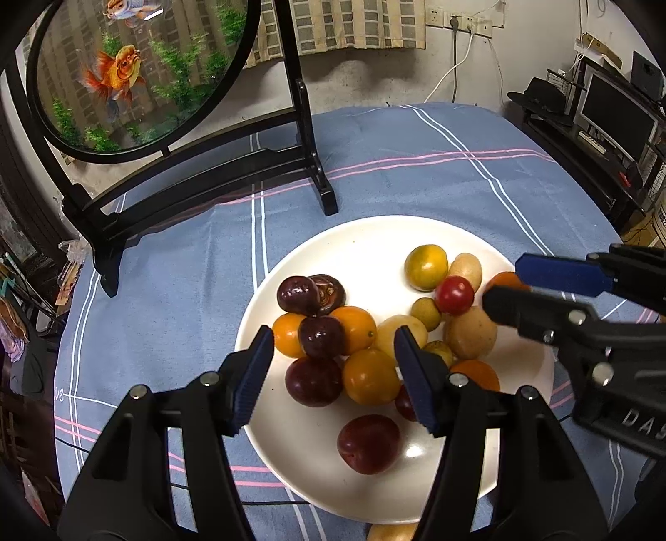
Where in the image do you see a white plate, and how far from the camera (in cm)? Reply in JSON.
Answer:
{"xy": [367, 236], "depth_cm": 23.4}

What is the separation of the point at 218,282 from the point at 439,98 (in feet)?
3.44

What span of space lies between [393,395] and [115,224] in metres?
0.41

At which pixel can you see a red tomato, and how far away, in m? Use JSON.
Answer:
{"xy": [455, 294], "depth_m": 0.166}

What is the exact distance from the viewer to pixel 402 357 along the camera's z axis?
0.10 metres

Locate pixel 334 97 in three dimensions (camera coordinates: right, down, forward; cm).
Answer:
(0.5, -61.8, 80.4)

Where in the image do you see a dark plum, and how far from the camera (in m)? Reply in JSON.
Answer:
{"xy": [321, 336], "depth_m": 0.151}

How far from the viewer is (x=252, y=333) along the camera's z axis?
0.614 ft

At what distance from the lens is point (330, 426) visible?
16.1 centimetres

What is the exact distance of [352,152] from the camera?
0.35 m

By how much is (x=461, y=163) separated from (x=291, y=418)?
35.7cm

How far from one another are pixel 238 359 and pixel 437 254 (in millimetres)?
170

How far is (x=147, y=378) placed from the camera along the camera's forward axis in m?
0.19

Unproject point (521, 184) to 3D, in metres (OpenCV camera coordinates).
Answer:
(0.263, -0.110, 0.272)

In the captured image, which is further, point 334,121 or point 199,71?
point 334,121

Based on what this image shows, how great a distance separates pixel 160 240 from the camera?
300 mm

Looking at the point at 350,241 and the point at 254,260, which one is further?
the point at 254,260

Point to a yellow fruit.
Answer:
[392,532]

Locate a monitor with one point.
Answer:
[615, 116]

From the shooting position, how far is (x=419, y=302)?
0.19 metres

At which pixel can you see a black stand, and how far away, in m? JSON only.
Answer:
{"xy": [208, 177], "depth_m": 0.284}

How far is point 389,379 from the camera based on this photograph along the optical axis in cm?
14.7

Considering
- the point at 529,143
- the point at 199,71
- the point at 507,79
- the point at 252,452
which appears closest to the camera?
the point at 252,452
